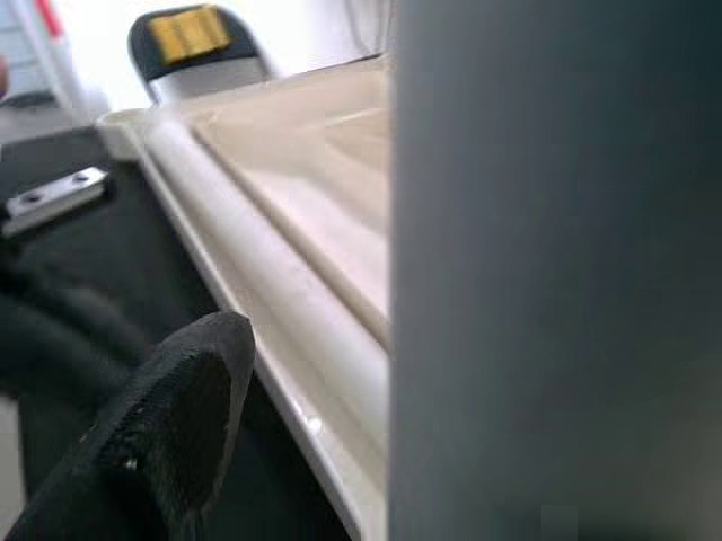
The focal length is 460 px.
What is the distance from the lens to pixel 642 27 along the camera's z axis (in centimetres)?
5.3

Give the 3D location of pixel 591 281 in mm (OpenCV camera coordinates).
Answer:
(33, 2, 64)

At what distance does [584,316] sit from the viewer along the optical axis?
6.6 cm

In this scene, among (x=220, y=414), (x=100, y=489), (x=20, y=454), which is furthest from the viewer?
(x=20, y=454)

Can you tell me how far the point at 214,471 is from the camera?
7.5 centimetres

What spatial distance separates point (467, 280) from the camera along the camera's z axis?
0.395ft

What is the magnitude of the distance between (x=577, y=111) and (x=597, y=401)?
0.172 feet

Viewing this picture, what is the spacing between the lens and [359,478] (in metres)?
0.152

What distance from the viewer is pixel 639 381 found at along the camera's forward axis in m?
0.063

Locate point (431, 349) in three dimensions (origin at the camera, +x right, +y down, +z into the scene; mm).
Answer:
(15, 17, 92)

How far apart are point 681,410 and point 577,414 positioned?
0.014 meters

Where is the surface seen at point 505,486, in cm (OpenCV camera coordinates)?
(2.8, 4.2, 8.6)

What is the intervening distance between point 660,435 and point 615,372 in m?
0.010

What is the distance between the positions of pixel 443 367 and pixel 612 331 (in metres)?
0.035

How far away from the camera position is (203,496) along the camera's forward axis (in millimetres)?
71

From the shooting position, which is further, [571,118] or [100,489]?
[571,118]

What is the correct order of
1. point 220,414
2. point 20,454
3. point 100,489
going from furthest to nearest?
point 20,454
point 220,414
point 100,489

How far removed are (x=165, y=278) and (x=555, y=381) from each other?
0.834 feet

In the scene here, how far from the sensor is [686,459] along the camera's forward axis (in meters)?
0.064

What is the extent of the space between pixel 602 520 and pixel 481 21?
98 mm

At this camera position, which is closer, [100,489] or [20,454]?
[100,489]

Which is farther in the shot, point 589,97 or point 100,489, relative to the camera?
point 589,97

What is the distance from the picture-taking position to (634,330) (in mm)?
62
